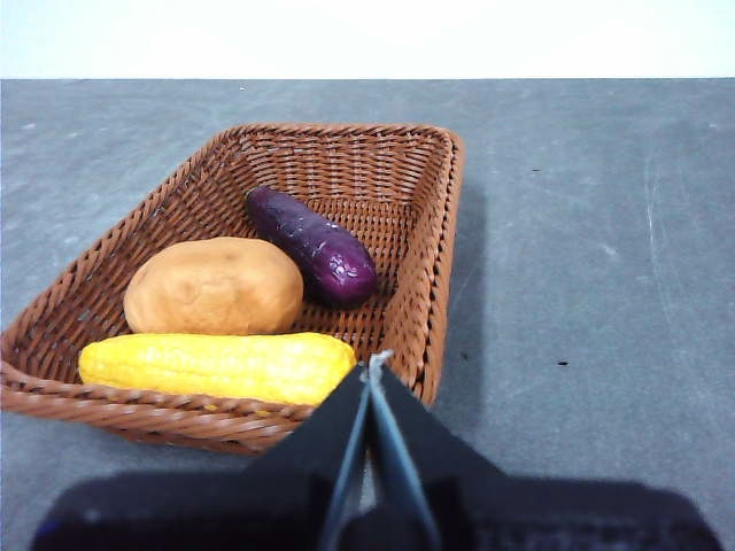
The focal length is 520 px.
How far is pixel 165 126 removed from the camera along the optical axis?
608 millimetres

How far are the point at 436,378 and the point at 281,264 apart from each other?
0.103m

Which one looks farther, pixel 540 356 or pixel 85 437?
pixel 540 356

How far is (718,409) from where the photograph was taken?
10.11 inches

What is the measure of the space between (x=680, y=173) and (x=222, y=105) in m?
0.522

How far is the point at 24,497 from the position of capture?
0.233 m

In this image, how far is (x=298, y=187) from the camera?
427mm

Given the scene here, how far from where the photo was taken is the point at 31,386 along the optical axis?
20.1 centimetres

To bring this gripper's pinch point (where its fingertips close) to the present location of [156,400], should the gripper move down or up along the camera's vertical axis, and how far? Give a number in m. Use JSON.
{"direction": "down", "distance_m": 0.021}

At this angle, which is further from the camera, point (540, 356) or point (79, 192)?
point (79, 192)

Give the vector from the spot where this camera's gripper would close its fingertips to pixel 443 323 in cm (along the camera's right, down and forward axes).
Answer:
(3.0, -0.4, 9.5)

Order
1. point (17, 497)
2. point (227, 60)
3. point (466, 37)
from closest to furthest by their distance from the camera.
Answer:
point (17, 497) → point (466, 37) → point (227, 60)

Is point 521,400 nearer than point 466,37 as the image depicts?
Yes

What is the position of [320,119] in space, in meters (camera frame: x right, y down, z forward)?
(-0.065, -0.180, 0.606)

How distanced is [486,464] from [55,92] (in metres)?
0.863

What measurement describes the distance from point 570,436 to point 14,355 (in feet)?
0.828

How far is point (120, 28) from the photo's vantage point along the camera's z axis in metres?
0.744

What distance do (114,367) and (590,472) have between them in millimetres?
218

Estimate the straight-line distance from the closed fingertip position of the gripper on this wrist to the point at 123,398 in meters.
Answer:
0.114

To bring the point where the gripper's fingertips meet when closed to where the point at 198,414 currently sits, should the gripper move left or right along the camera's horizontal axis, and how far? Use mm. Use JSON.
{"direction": "left", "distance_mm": 64}

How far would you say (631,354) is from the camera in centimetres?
28.9

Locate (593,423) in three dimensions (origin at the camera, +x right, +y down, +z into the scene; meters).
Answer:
(0.106, 0.073, 0.254)

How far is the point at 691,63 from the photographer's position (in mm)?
649

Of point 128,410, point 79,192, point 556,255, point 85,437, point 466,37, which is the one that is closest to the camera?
point 128,410

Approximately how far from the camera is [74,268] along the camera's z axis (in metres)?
0.268

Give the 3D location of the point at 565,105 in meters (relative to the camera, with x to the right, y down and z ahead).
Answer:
(0.217, -0.195, 0.598)

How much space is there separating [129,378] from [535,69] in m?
0.639
